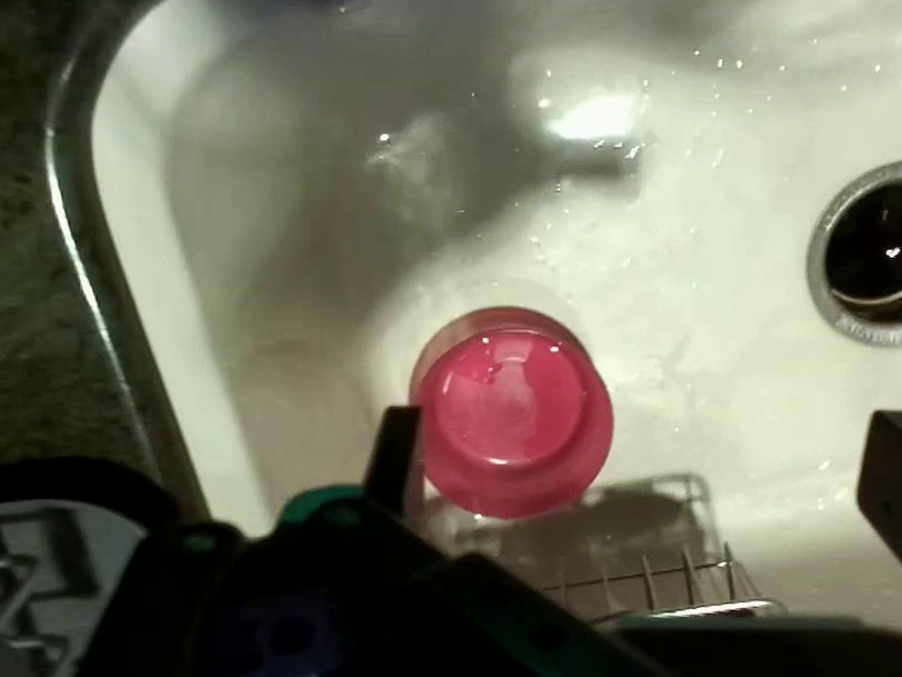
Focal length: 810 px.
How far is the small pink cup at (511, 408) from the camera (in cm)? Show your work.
Actual size ≈ 13.3 cm
Edges: (492, 308), (533, 515)
Size in pixels = √((533 − 492)² + (515 − 308)²) = 211 px
Depth = focal length × actual size / size in pixels = 810 × 13.3 / 211 = 51.1 cm
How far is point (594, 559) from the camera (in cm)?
54.9
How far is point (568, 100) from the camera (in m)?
0.467
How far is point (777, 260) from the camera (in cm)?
49.2
